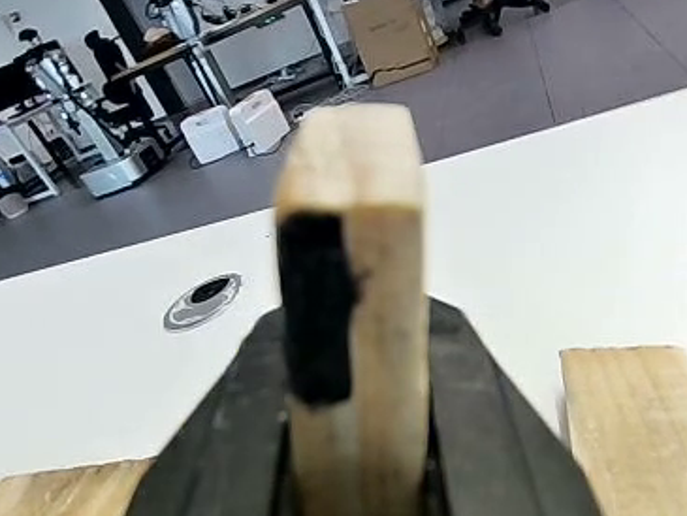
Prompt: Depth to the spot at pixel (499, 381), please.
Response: 67 mm

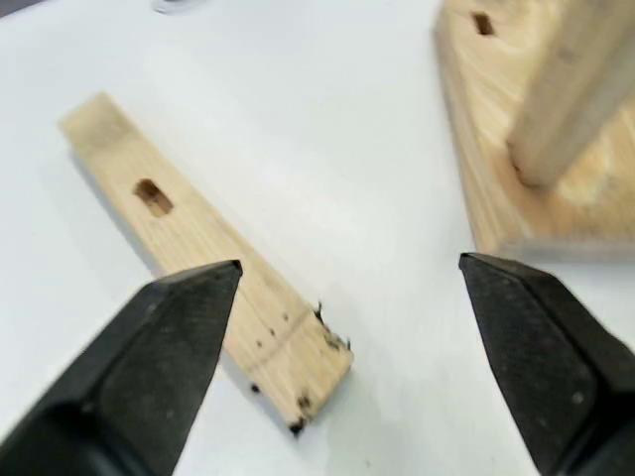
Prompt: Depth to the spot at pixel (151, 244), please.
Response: 159 mm

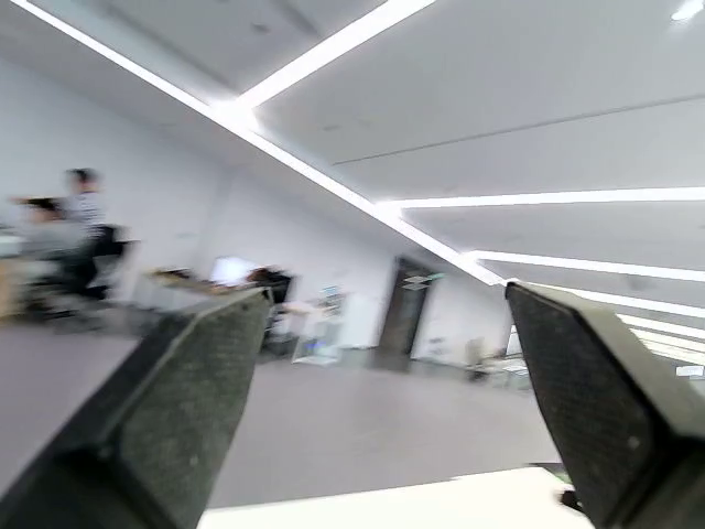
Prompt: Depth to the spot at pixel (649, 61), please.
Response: 1793 mm

